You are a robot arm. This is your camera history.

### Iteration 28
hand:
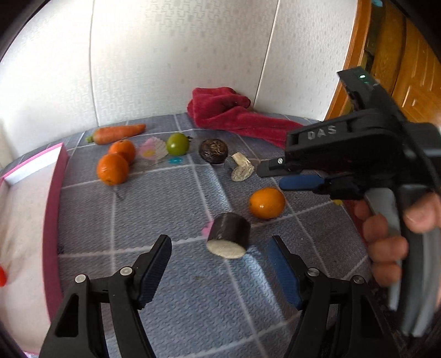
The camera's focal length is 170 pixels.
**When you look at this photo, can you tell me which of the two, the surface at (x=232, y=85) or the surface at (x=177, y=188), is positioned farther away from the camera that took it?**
the surface at (x=232, y=85)

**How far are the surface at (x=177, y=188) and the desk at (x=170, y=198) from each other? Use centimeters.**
1.7 centimetres


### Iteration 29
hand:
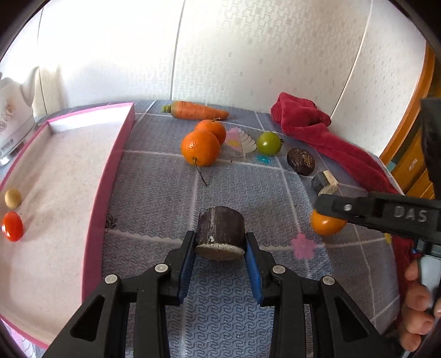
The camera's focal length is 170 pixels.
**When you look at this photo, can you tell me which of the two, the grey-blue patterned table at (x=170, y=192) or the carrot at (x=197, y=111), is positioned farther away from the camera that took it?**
the carrot

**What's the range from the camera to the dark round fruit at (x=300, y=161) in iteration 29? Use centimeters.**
20.1 centimetres


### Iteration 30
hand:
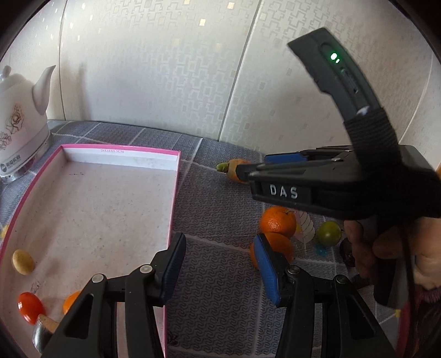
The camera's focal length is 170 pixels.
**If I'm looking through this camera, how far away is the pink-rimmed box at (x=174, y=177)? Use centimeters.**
19.5 centimetres

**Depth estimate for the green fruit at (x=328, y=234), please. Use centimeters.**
16.1 centimetres

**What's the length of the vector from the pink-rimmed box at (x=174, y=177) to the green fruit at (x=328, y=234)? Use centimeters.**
19.4 centimetres

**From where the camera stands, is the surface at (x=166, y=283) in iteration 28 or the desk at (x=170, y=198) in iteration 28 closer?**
the surface at (x=166, y=283) in iteration 28

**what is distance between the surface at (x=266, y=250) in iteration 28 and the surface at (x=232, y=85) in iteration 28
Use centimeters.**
36.7 centimetres

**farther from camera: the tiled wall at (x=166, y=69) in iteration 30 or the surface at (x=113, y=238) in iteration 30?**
the tiled wall at (x=166, y=69) in iteration 30

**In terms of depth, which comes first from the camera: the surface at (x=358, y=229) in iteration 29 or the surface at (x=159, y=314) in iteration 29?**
the surface at (x=159, y=314) in iteration 29

